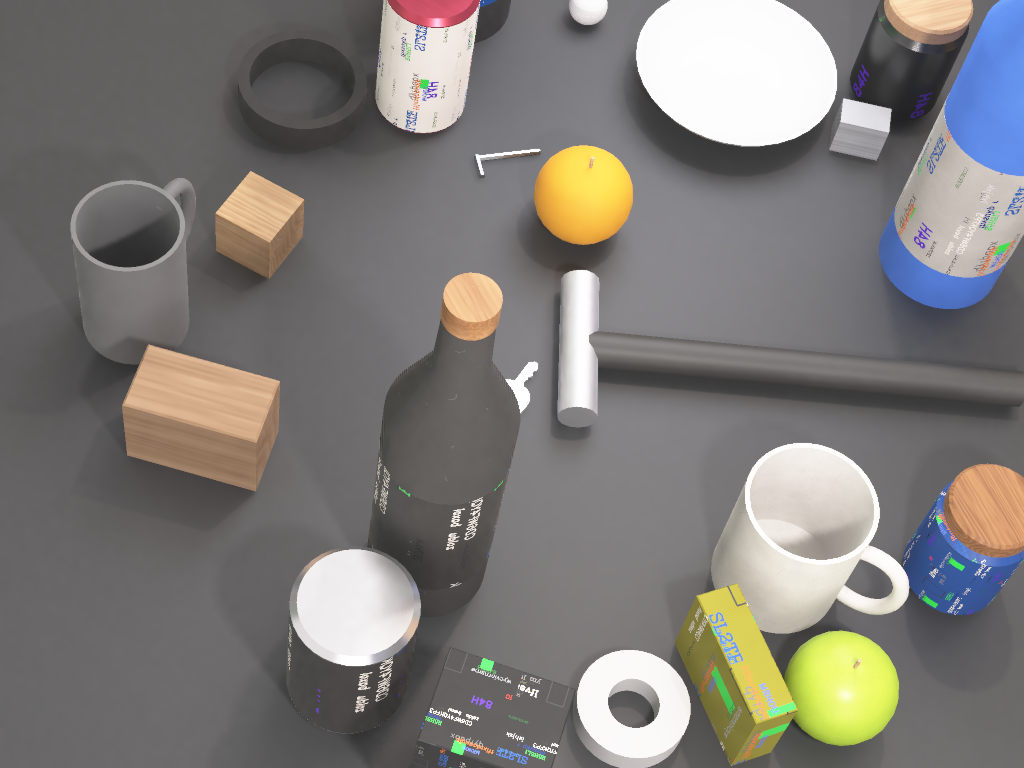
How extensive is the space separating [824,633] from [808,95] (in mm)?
459

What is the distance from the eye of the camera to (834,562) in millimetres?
1140

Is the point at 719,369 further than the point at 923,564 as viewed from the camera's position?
Yes

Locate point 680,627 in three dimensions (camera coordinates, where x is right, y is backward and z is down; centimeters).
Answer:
(10.7, -121.7, 15.4)

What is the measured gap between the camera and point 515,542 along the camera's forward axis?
123.4cm

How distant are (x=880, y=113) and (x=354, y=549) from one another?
0.567 meters

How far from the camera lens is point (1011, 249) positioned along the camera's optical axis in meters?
1.330

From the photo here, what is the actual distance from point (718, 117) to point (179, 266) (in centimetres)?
44.6

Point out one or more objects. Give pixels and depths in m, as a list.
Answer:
- box (735,674): 1.126 m

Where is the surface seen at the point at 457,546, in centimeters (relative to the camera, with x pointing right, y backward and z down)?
(-3.2, -112.0, 9.5)

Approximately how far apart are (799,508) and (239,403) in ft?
1.198

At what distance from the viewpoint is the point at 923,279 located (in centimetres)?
135.3

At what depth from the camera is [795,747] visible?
3.881 feet

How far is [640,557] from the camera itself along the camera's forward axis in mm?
1239

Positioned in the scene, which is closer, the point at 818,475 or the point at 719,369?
the point at 818,475

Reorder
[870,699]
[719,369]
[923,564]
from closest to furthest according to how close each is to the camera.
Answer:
[870,699] < [923,564] < [719,369]

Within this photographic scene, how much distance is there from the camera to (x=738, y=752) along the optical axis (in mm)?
1152

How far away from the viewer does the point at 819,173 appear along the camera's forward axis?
1.425m
